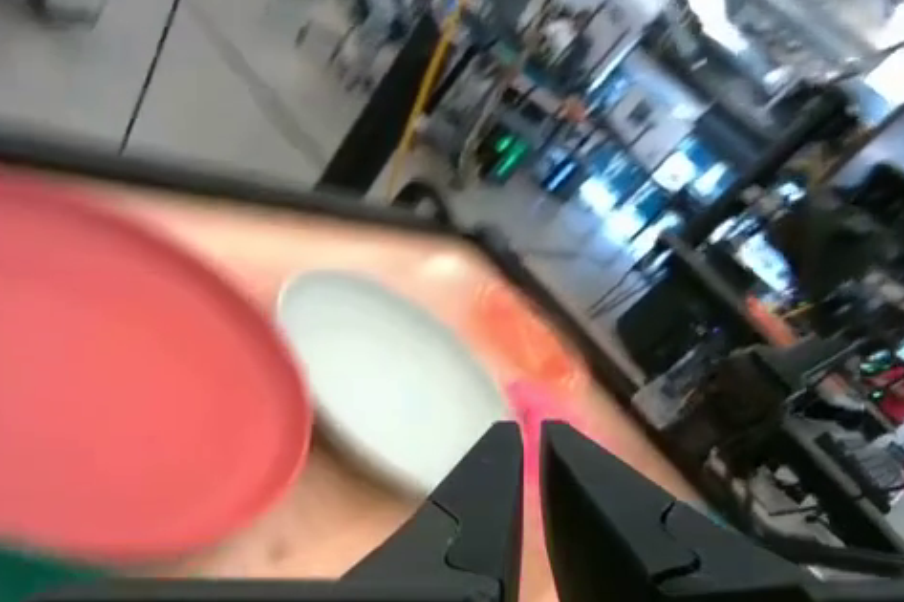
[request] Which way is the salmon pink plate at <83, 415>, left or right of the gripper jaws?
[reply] left
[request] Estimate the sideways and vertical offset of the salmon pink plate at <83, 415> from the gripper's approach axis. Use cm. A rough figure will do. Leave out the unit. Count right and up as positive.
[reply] (-17, -6)
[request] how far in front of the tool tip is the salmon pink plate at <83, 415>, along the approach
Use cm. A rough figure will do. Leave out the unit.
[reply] 14
